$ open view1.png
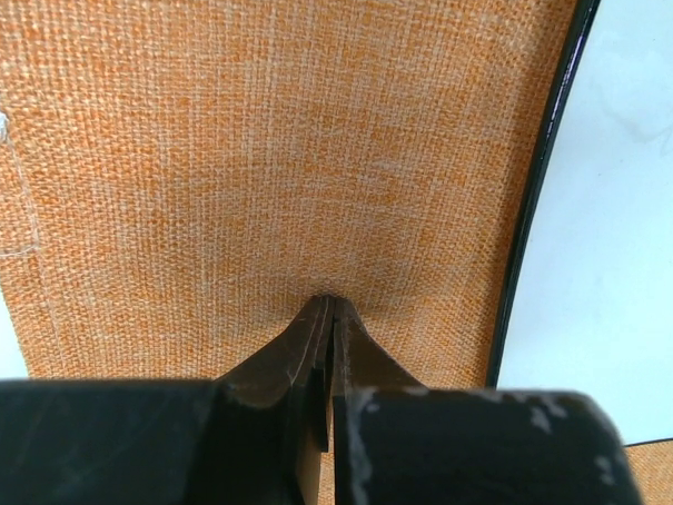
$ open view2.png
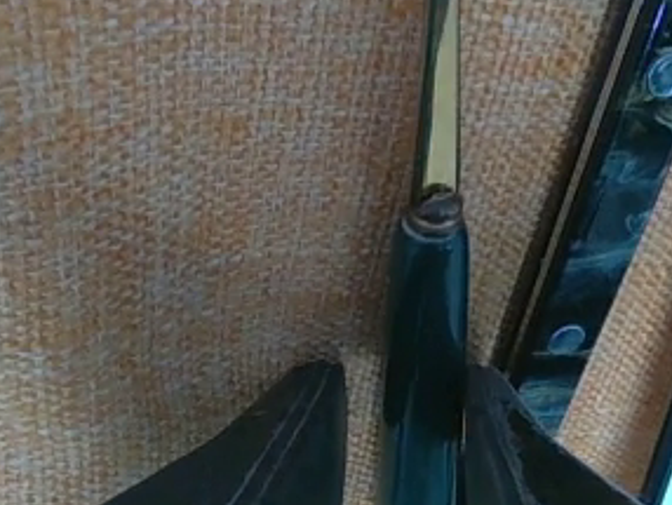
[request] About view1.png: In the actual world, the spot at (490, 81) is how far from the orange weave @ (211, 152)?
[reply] 75 millimetres
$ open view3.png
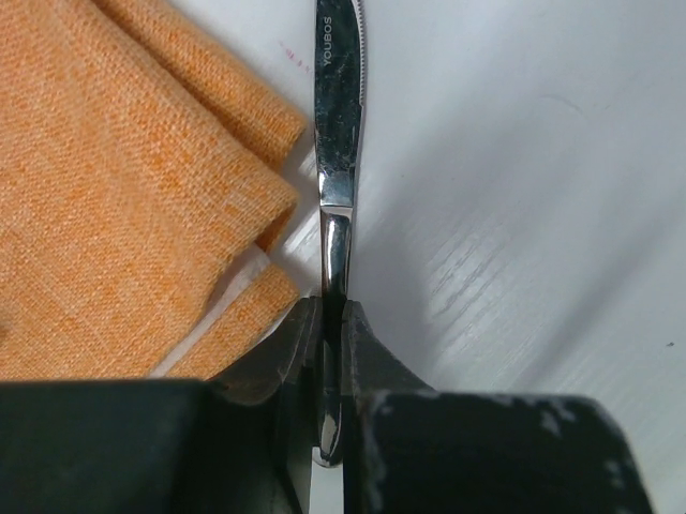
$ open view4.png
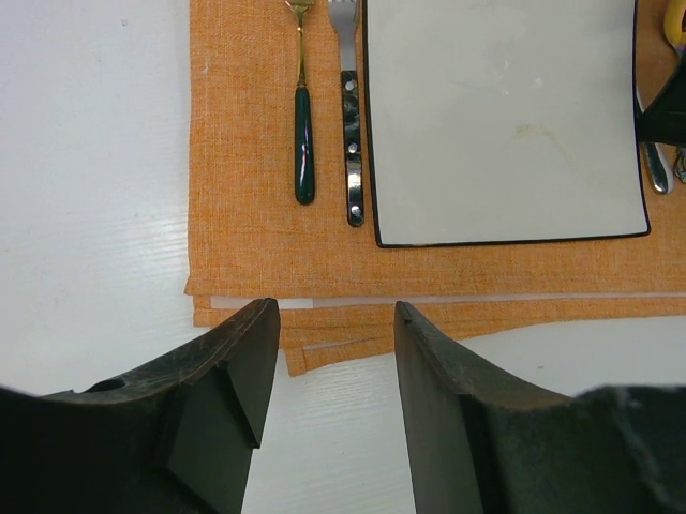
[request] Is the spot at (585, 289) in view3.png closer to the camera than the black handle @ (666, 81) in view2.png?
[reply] No
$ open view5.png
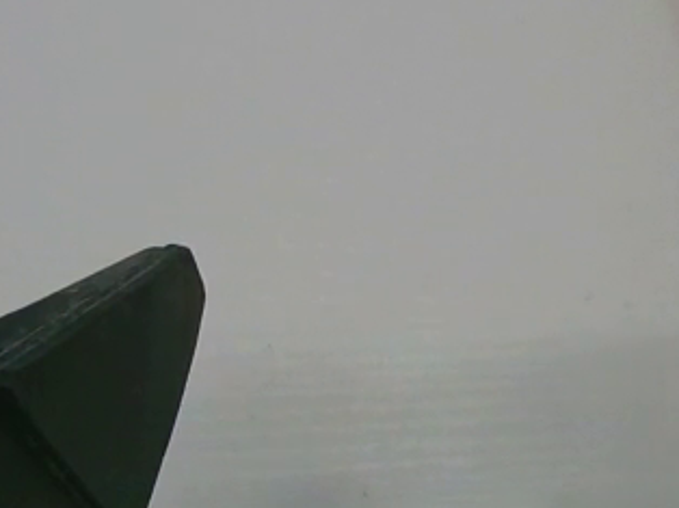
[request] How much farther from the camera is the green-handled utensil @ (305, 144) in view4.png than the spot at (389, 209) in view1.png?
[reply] 178 millimetres
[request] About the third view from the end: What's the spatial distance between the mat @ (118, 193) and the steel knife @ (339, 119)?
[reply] 74 millimetres
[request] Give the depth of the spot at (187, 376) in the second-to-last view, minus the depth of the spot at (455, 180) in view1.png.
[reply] -46 millimetres
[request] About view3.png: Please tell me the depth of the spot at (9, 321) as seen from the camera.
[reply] 151 millimetres
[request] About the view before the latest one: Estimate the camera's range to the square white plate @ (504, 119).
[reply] 325 millimetres
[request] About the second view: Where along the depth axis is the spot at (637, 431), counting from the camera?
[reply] 164 millimetres
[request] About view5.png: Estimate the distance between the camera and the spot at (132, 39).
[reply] 320 millimetres
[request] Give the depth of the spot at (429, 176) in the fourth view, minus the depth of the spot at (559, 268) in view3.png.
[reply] 178 millimetres
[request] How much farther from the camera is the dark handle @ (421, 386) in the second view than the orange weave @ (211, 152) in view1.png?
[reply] 22 millimetres
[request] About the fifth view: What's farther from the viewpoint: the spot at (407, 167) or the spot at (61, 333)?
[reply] The spot at (407, 167)
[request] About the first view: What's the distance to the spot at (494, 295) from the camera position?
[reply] 149 millimetres
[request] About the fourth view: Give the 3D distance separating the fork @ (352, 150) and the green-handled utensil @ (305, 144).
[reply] 35 millimetres
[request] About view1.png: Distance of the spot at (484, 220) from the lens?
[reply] 132 millimetres
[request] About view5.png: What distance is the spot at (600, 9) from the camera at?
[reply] 308 millimetres
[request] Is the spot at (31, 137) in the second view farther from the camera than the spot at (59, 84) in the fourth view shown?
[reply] No
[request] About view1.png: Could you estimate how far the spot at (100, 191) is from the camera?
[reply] 116 millimetres
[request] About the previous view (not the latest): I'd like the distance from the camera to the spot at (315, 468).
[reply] 323 millimetres
